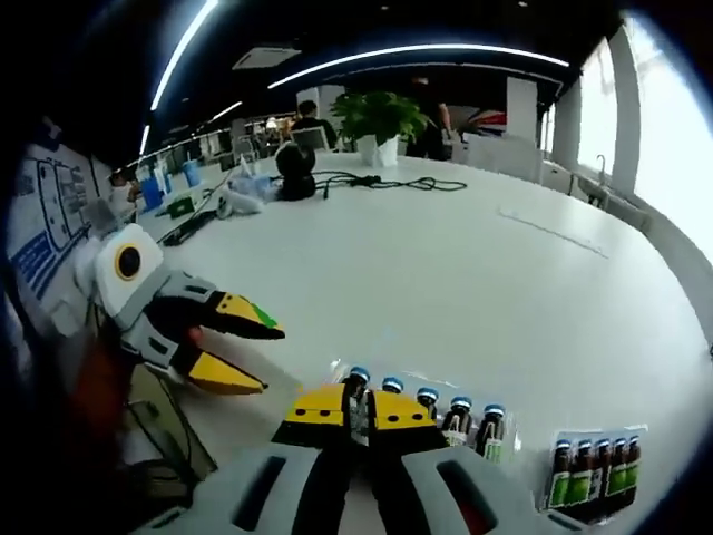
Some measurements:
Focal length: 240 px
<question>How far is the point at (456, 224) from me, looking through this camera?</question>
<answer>15.1 inches</answer>
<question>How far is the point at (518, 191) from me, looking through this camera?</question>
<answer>24.4 inches</answer>
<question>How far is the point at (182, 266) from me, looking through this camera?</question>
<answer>11.7 inches</answer>
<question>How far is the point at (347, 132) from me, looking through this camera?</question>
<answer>28.5 inches</answer>
